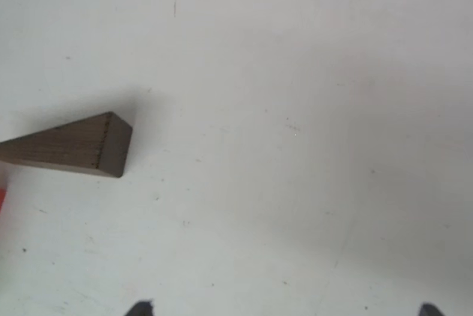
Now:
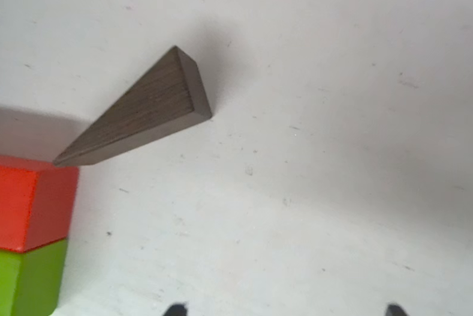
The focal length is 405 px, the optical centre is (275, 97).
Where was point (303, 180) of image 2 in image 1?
[201, 205]
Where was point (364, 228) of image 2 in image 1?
[249, 247]
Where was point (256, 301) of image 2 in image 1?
hidden
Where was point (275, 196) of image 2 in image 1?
[176, 218]
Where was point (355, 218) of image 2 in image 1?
[242, 239]
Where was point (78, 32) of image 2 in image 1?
[22, 75]
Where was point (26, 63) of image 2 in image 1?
out of view
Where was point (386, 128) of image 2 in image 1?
[273, 163]
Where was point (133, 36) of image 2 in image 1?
[69, 81]
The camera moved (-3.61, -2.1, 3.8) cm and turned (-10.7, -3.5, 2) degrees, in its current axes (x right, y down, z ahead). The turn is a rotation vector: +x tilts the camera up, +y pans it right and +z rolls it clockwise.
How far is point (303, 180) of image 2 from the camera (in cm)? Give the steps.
Match in image 1: (201, 205)
Lens distortion: small, but non-square pixels can throw off triangulation
Estimated depth ~ 17.7 cm
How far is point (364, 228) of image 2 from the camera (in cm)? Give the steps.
Match in image 1: (249, 247)
Lens distortion: small, but non-square pixels can throw off triangulation
Estimated depth ~ 17.2 cm
